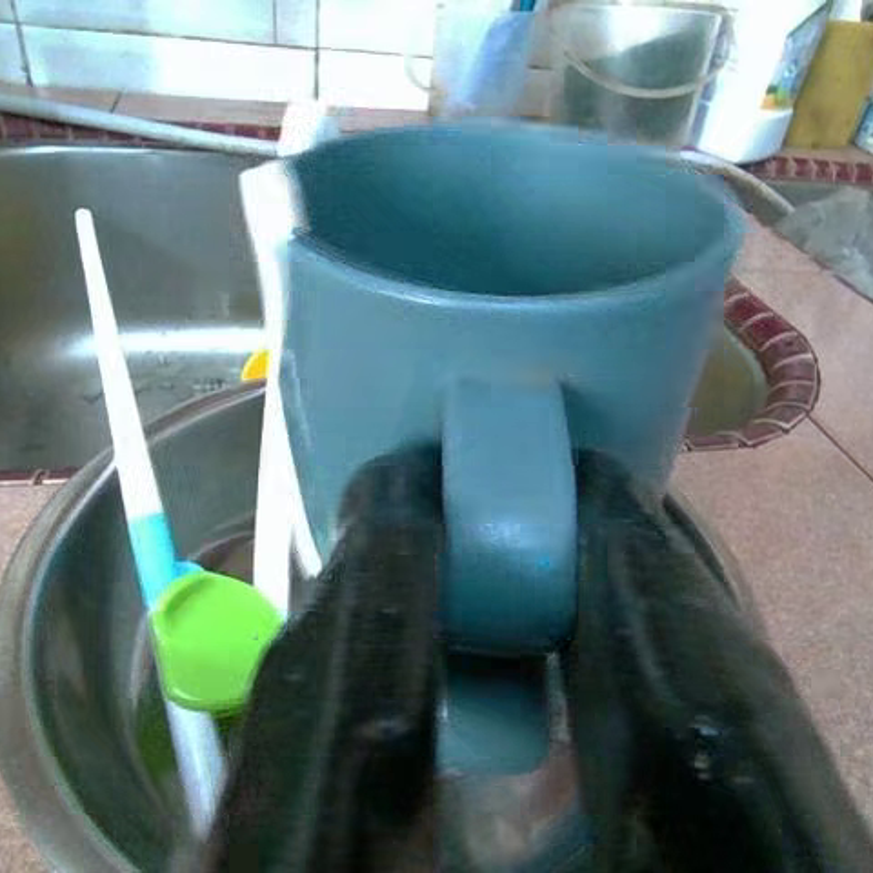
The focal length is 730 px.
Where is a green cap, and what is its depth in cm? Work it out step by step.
Location: (211, 622)
Endpoints: (177, 703), (234, 579)
Apparent span = √((234 - 177)² + (703 - 579)²) = 136 px
Actual span ≈ 2.6 cm
Distance = focal length · actual span / apparent span = 730 · 2.6 / 136 = 14.0 cm
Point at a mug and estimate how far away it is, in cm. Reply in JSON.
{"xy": [426, 301], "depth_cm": 9.0}
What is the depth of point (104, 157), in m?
0.45
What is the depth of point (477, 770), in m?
0.10
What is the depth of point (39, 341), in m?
0.47
